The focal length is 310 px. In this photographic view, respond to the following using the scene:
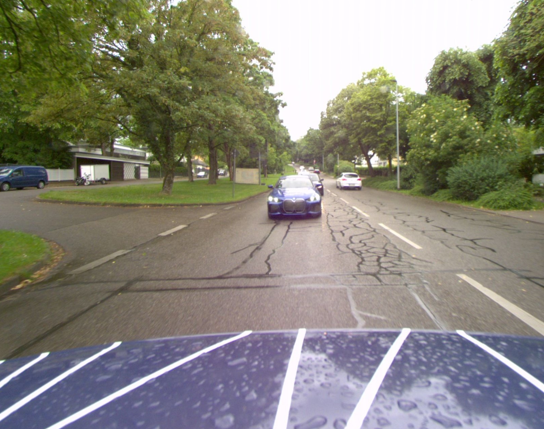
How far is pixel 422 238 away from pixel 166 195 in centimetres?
1506

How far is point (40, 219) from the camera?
11.4 meters

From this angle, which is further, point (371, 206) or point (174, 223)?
point (371, 206)

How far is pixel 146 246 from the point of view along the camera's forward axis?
7.93 metres

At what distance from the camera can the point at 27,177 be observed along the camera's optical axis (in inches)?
969

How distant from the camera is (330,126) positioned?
3519cm

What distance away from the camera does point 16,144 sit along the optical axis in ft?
102

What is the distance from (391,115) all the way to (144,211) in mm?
21943

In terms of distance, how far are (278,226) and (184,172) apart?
67863 millimetres

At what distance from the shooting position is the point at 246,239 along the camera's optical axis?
8160 mm

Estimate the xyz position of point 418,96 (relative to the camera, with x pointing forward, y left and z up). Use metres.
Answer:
(22.21, -11.56, 9.20)

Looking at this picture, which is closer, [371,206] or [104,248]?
[104,248]

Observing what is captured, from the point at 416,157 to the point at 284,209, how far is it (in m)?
10.7

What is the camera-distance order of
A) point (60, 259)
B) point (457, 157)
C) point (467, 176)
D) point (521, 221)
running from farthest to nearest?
point (457, 157) > point (467, 176) > point (521, 221) > point (60, 259)

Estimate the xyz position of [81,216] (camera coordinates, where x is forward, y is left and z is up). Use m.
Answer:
(12.07, 6.79, -0.01)

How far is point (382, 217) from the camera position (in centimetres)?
1074

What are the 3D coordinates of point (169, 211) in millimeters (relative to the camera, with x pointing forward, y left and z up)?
(13927, 4327, 191)

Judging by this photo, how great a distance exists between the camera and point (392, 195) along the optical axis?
19.4m

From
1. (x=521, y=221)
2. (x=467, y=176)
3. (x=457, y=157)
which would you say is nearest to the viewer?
(x=521, y=221)

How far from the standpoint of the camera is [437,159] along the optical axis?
15123 millimetres

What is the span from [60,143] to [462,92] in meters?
40.0

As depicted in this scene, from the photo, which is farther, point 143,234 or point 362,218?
point 362,218

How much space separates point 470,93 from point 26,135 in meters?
40.0
